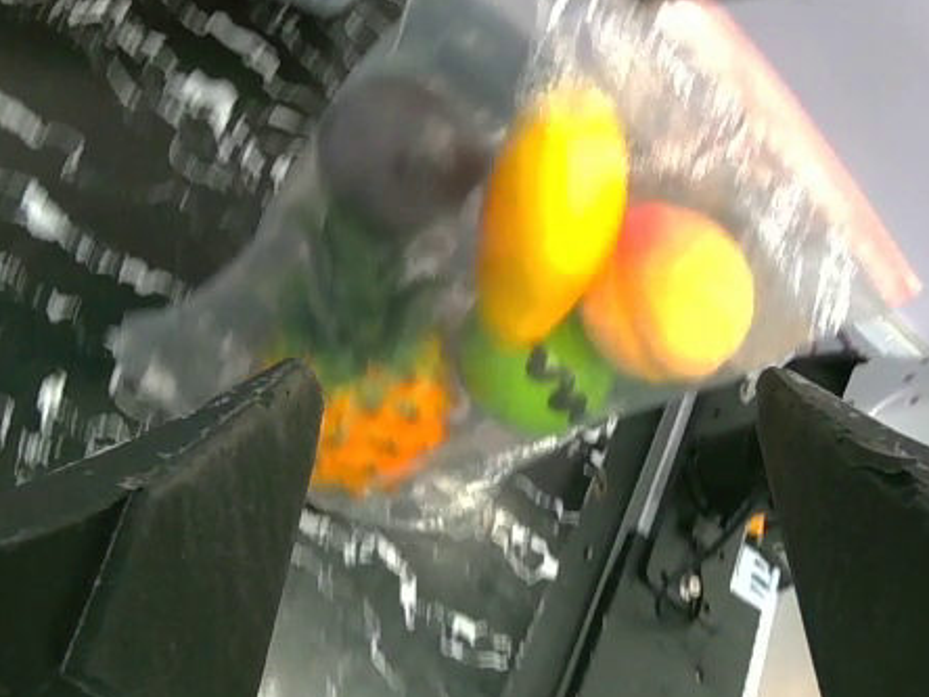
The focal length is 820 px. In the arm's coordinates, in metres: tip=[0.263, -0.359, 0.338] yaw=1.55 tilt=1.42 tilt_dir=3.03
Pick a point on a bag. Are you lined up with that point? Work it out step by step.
Bag: pixel (718, 107)
Spot straight below the gripper: (180, 611)
Gap right in the picture ≈ 0.090 m
Gap up in the picture ≈ 0.139 m
Picture right, in the arm's axes = (cos(yaw), sin(yaw)) = (cos(1.55), sin(1.55)) = (0.021, 1.000)
Picture up, in the arm's axes = (-sin(yaw), cos(yaw)) = (-1.000, 0.021)
Move = gap right * picture right + gap up * picture up = 0.090 * (0.021, 1.000) + 0.139 * (-1.000, 0.021) = (-0.137, 0.093) m
Goal = tip + move = (0.263, -0.359) + (-0.137, 0.093) = (0.126, -0.266) m
Length of the move = sqrt((-0.137)^2 + 0.093^2) = 0.166 m
Lined up (within 0.02 m)? 0.166 >= 0.02, so no
